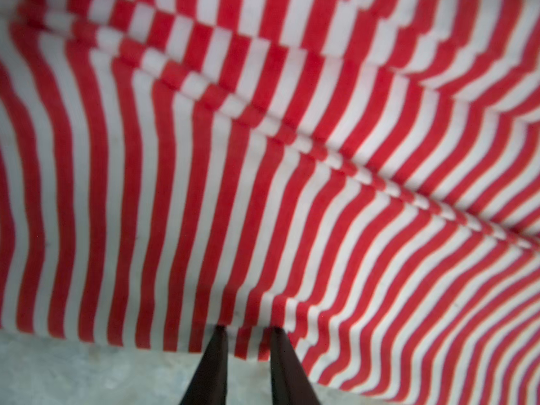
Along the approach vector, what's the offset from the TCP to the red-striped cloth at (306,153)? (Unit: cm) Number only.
0.9
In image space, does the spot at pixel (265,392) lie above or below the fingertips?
below
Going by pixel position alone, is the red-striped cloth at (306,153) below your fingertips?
no
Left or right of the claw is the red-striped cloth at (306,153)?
right
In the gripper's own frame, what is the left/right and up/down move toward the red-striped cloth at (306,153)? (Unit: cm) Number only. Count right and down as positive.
1.9, -6.5
